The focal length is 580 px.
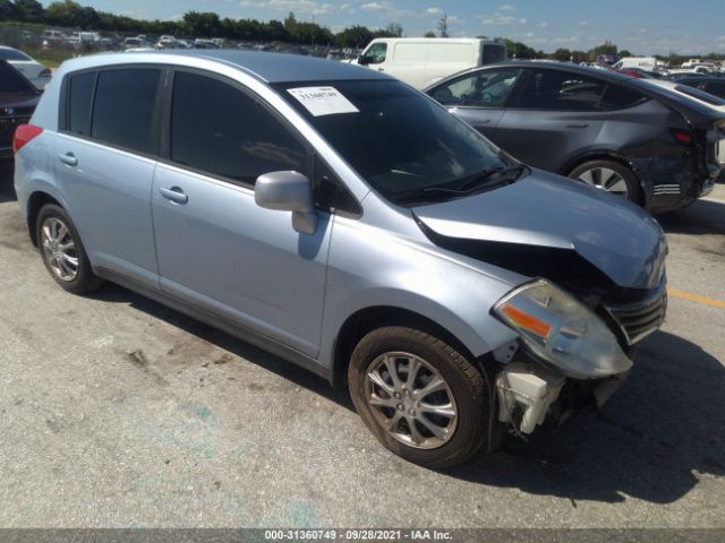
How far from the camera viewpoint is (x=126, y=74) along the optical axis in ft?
12.1

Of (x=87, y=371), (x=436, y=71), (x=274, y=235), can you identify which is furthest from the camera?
(x=436, y=71)

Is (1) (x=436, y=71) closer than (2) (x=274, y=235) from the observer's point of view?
No

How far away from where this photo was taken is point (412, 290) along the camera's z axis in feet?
7.96

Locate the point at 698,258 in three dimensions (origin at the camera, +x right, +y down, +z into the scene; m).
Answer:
(3.24, -0.13, 5.61)

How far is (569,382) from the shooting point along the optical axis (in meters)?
2.45

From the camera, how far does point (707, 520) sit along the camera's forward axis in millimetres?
2426

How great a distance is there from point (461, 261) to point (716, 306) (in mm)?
3170

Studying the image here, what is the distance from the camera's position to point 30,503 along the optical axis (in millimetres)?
2432

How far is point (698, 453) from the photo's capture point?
2.85m

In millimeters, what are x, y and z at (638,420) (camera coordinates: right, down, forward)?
(1469, 793, 3090)

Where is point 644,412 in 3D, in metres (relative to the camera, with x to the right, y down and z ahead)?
(1.53, 0.77, 3.16)

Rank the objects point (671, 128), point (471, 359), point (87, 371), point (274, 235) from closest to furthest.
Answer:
point (471, 359), point (274, 235), point (87, 371), point (671, 128)

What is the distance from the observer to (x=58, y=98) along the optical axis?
13.5 ft

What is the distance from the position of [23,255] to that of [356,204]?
404cm

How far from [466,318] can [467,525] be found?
0.87m

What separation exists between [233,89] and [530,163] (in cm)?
449

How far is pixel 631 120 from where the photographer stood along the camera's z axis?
6160 millimetres

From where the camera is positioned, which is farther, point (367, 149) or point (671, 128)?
point (671, 128)

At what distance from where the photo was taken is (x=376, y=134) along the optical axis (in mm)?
3041

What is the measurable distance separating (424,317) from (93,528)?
1.58 m

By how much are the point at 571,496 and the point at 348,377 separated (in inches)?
44.9

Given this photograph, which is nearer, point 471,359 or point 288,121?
point 471,359
